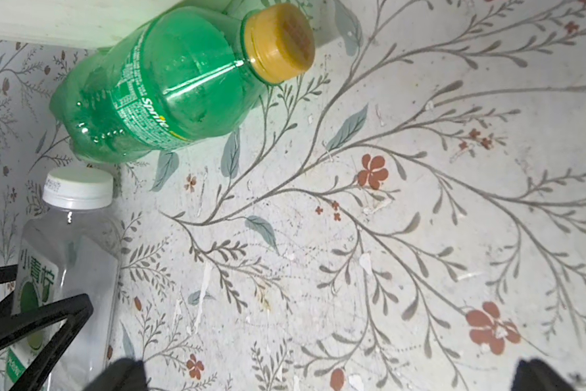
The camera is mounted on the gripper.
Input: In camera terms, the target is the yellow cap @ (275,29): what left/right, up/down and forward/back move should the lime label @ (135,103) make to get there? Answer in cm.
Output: Right by 6.8 cm, up by 2.7 cm and back by 2.3 cm.
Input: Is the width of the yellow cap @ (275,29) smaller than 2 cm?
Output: No.
